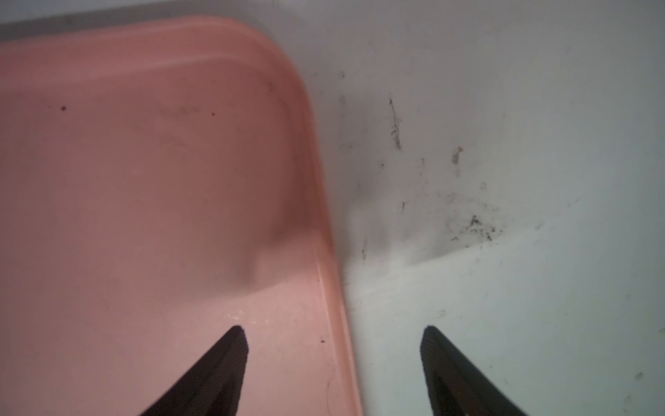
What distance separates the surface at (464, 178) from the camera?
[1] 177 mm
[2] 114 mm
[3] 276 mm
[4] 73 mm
2
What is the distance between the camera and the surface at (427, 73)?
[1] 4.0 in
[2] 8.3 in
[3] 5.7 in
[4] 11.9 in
1
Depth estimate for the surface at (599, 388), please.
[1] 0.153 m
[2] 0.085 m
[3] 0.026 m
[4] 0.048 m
1
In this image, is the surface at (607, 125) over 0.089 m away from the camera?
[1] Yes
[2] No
1
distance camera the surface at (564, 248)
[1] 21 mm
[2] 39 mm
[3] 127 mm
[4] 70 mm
3
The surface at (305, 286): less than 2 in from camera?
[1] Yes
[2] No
2
